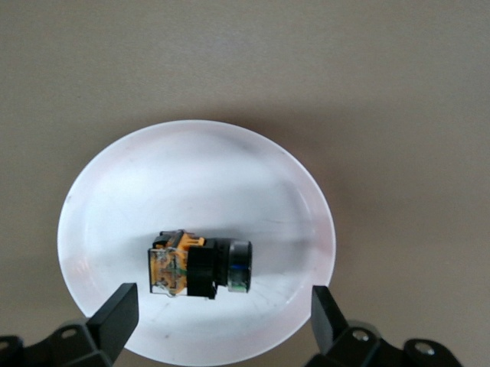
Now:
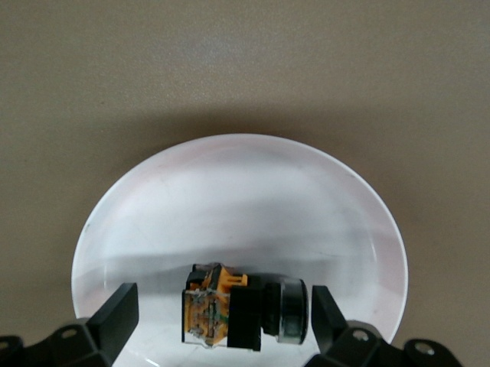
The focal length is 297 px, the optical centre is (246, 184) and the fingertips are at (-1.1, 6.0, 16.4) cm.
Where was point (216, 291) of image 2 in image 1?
[176, 249]
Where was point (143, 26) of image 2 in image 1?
[109, 33]
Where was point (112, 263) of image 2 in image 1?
[92, 231]
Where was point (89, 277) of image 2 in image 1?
[73, 243]
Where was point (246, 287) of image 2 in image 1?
[202, 246]
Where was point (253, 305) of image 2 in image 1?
[207, 261]
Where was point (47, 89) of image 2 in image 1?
[32, 85]
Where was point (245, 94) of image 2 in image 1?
[196, 88]
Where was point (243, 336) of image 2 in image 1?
[200, 287]
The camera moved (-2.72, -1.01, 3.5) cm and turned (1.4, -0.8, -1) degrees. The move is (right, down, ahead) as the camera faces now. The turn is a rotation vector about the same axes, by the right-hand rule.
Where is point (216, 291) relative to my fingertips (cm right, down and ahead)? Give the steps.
Match in image 1: (176, 249)
Lens distortion: small
Corrected for the turn = (176, 249) rotated by (-1.4, 0.8, 1) degrees = (179, 255)
Disparity in x = 179 - 216 = -37 px
Pixels from centre = 179 - 246 = -67 px
Depth = (focal length × move right - pixels from centre × move ahead) / disparity = (297 × (-2.72) - (-67) × 3.5) / (-37) = (-807.84 - (-234.5)) / (-37) = -573.34 / (-37) = 15.5 cm
Right of the camera = (x - centre x) × depth / focal length = (216 - 246) × 15.5 / 297 = -1.6 cm
Down from the camera = (y - centre y) × depth / focal length = (291 - 184) × 15.5 / 297 = 5.6 cm
From the fingertips = (right, down, depth) - fingertips = (-1.6, 5.6, 15.5) - (-1.1, 6.0, 16.4) = (-0.5, -0.4, -0.9) cm
Would closing now pinch that exact spot? yes
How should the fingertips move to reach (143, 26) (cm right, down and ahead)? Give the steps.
Match in image 1: (109, 33)
Lens distortion: small
Corrected for the turn = (109, 33) rotated by (-1.4, 0.8, 1) degrees = (118, 41)
Disparity in x = 118 - 143 = -25 px
Pixels from centre = 118 - 246 = -128 px
Depth = (focal length × move right - pixels from centre × move ahead) / disparity = (297 × (-2.72) - (-128) × 3.5) / (-25) = (-807.84 - (-448)) / (-25) = -359.84 / (-25) = 14.4 cm
Right of the camera ≈ -5.1 cm
Down from the camera ≈ -7.8 cm
From the fingertips = (right, down, depth) - fingertips = (-5.1, -7.8, 14.4) - (-1.1, 6.0, 16.4) = (-4.0, -13.8, -2.0) cm
Would closing now pinch that exact spot? no
